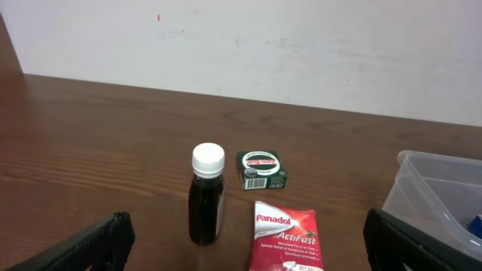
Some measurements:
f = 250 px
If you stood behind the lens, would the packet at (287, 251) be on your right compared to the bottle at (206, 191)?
Yes
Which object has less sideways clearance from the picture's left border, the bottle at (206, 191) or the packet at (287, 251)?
The bottle
